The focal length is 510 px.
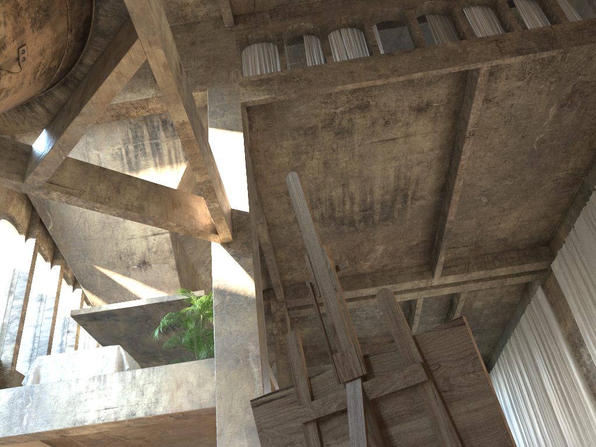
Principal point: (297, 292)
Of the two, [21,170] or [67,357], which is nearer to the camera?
[21,170]

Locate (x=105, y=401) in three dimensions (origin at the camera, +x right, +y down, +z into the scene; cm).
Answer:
(-264, 149, 700)

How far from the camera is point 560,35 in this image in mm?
9206

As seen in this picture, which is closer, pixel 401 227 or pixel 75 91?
pixel 75 91

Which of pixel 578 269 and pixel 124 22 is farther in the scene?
pixel 578 269

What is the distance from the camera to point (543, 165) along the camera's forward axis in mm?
12391

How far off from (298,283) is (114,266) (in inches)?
260

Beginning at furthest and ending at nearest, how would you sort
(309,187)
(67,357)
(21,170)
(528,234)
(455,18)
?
(528,234) → (309,187) → (455,18) → (67,357) → (21,170)

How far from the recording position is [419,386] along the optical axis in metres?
1.25

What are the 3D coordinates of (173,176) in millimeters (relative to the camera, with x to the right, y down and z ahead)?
(-2442, -2280, 10053)

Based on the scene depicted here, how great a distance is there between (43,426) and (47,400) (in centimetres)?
36

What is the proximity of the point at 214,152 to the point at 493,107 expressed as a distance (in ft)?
19.9

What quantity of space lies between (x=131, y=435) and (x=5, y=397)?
2.49m

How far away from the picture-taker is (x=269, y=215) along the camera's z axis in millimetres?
12882

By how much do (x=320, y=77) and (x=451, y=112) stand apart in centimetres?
313

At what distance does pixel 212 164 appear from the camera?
681 centimetres

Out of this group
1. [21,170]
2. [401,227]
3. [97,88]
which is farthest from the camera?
[401,227]

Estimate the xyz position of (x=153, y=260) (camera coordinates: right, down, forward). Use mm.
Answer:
(-2883, -645, 10238)

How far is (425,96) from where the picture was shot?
10.3 metres

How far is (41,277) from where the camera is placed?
43.2 metres

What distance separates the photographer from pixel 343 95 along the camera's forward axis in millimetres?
10037

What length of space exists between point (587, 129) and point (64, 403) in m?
11.9

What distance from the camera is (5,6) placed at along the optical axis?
13.5 feet
